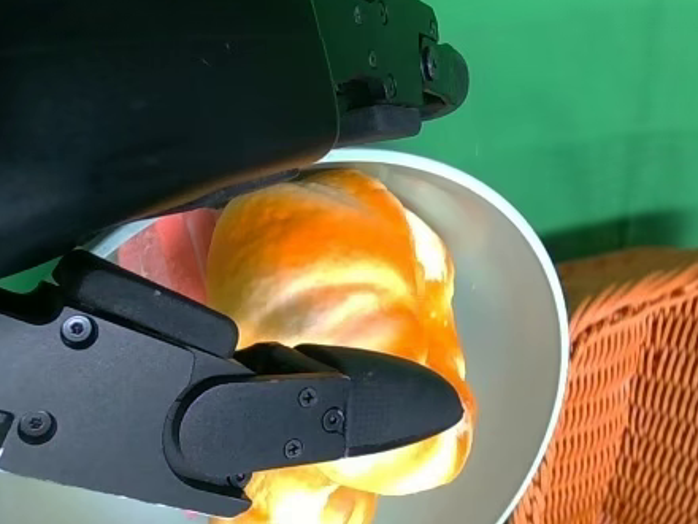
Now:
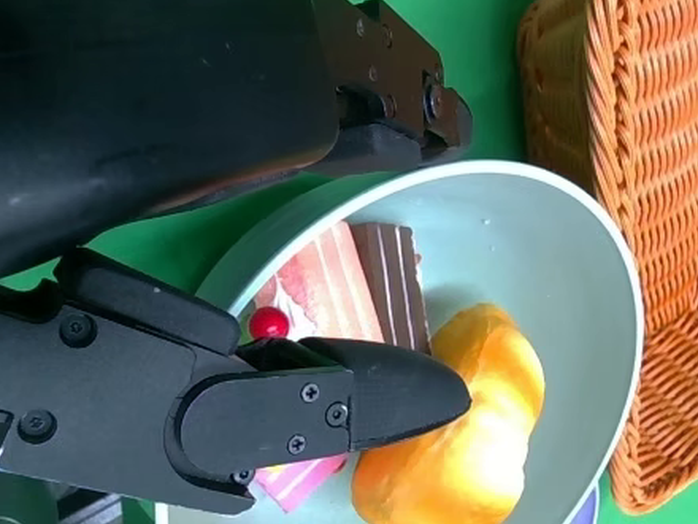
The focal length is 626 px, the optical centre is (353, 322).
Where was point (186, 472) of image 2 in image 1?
on the gripper
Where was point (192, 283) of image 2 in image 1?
hidden
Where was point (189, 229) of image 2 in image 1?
hidden
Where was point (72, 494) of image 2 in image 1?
out of view
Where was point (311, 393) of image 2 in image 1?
moved
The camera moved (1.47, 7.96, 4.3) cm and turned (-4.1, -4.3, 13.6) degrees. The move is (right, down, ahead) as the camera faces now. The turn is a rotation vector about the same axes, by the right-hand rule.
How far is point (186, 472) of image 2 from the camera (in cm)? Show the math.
Match in image 1: it moves with the camera, so can't triangulate
Depth by eye ≈ 11.9 cm
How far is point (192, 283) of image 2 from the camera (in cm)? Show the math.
Match in image 1: hidden, so can't triangulate
Depth by eye ≈ 25.9 cm
